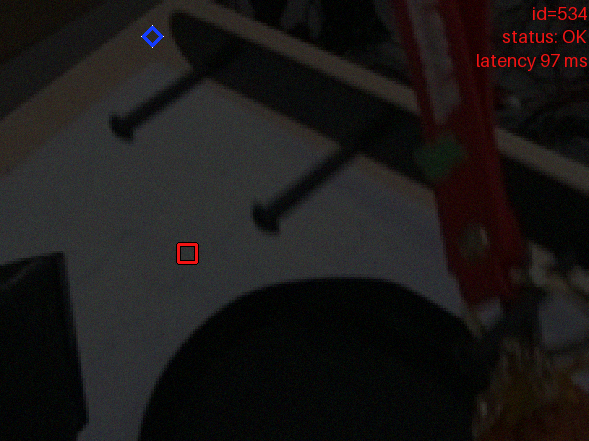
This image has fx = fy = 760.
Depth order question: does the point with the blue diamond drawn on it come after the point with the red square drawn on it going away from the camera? Yes
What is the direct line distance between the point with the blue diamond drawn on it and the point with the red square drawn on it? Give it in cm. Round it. Close to 25 cm.
